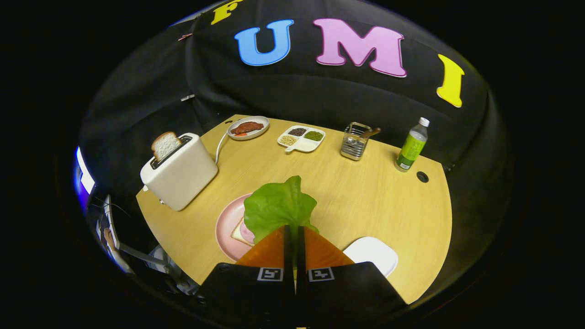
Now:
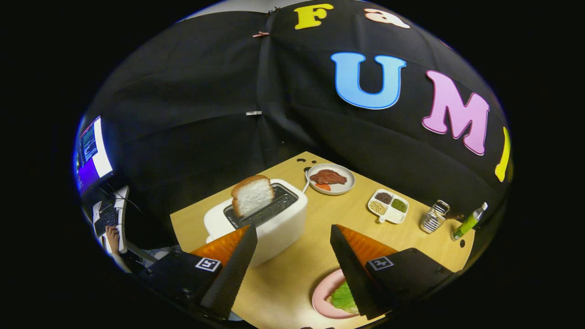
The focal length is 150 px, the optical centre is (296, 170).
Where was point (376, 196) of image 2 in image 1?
[289, 132]
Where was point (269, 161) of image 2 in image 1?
hidden
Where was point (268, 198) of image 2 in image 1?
[175, 144]
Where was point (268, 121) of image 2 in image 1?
[201, 100]
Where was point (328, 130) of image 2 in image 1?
[246, 92]
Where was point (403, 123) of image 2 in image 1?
[303, 66]
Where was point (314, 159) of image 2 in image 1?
[239, 118]
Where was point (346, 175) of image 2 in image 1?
[262, 122]
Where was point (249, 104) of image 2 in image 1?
[182, 92]
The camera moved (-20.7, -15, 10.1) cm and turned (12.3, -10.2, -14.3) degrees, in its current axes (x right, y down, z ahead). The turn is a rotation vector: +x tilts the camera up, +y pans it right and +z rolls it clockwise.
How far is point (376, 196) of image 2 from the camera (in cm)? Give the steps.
Match in image 1: (289, 132)
Lens distortion: too large to triangulate
Depth by eye ≈ 51.5 cm
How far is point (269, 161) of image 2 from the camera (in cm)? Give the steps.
Match in image 1: hidden, so can't triangulate
Depth by eye ≈ 111.4 cm
